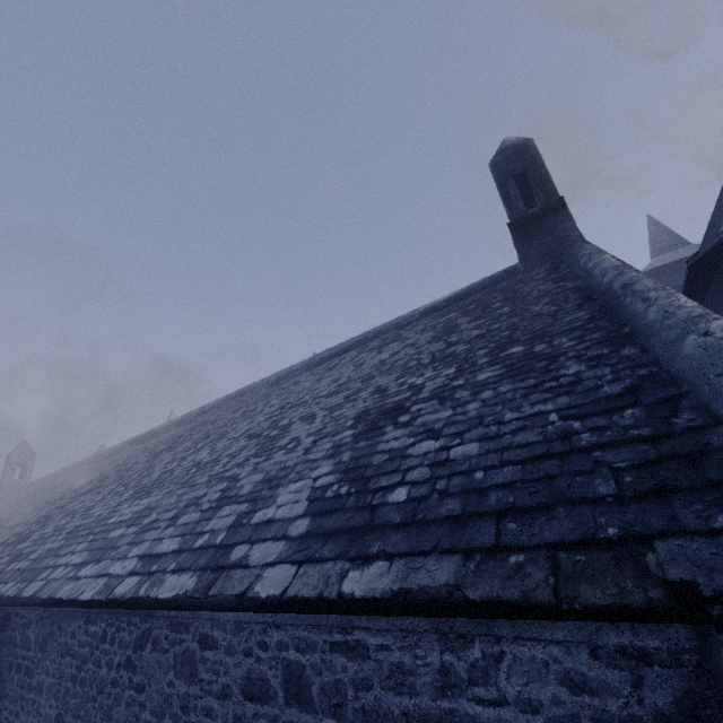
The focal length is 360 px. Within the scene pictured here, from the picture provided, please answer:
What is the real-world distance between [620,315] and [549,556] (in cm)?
350

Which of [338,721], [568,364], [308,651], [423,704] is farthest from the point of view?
[568,364]

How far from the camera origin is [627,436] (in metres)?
2.97

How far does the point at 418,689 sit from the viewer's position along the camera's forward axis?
8.80ft

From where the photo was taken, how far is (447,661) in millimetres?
2619

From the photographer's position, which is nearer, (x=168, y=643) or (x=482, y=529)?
(x=482, y=529)

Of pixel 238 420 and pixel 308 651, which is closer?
pixel 308 651

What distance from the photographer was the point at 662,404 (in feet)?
10.1

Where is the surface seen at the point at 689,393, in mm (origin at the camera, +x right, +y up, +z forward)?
(2725, -267, 3002)

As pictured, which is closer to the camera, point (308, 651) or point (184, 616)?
point (308, 651)

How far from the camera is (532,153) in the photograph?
9492mm

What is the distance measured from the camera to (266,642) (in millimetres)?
3586

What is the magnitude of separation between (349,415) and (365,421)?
0.65 meters

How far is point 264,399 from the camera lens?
11.3 m

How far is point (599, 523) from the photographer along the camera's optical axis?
2463 mm

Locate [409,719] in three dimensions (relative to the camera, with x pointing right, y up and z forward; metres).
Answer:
(0.35, -2.64, 2.67)

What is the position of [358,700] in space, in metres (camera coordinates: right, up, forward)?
(-0.02, -2.74, 2.92)

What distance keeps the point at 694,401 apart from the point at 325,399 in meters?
6.11

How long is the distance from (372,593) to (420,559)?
0.47m

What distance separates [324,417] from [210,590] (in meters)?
3.45

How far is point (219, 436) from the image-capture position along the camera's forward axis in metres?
9.88

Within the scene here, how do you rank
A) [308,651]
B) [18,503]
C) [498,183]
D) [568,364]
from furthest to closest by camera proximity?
1. [18,503]
2. [498,183]
3. [568,364]
4. [308,651]

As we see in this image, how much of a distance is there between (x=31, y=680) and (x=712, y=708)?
30.9ft
